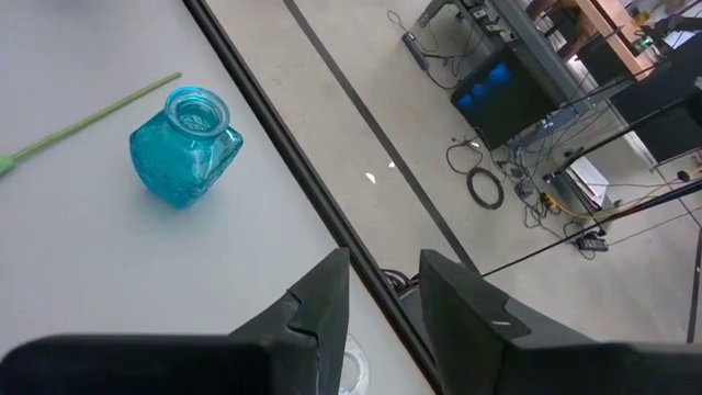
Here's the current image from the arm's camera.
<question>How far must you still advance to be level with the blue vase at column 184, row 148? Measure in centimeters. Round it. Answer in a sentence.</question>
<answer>For the fingertips to be even with the blue vase at column 184, row 148, the arm must advance 18cm.</answer>
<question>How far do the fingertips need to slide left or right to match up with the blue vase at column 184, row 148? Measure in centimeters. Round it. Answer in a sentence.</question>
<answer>The TCP must translate sideways to align with the blue vase at column 184, row 148, by 14cm to the left.</answer>
